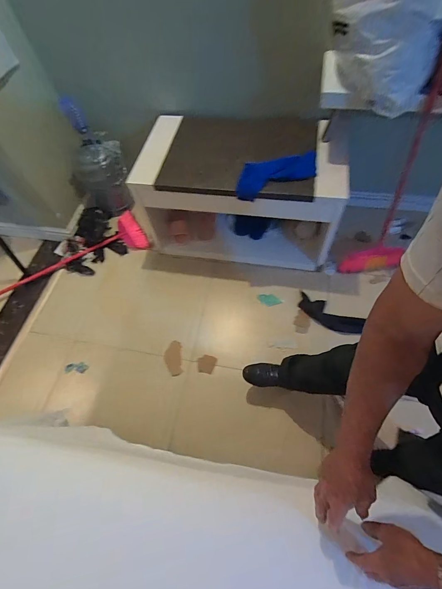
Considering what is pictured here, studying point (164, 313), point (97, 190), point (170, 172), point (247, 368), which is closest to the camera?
point (247, 368)

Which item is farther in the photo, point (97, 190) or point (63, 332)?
point (97, 190)

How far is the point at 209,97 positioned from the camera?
1.408 meters

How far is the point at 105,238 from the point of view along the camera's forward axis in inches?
66.24

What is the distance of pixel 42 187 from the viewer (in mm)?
1487

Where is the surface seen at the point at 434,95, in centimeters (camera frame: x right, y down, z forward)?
(80.5, -75.2, 109.5)

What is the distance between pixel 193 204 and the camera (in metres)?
1.277

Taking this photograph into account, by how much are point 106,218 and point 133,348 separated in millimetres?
846

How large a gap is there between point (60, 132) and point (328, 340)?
156.7cm

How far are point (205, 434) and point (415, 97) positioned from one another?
153.4 cm

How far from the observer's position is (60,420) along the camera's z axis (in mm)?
1063

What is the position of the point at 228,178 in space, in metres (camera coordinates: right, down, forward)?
(0.037, -0.564, 1.416)

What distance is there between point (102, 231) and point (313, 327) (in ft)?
4.288

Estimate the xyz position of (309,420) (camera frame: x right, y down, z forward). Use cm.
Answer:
(36.2, 51.7, 118.6)

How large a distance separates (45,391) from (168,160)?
3.880 feet

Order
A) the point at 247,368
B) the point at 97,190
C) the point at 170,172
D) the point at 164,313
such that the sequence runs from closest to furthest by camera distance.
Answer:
the point at 247,368, the point at 170,172, the point at 164,313, the point at 97,190

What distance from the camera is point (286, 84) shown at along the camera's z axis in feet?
4.706

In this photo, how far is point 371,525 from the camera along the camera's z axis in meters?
0.529

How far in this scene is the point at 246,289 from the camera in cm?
153.7

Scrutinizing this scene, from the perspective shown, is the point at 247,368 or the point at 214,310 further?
the point at 214,310

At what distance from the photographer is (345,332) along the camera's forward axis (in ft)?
4.450

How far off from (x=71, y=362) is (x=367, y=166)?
65.52 inches
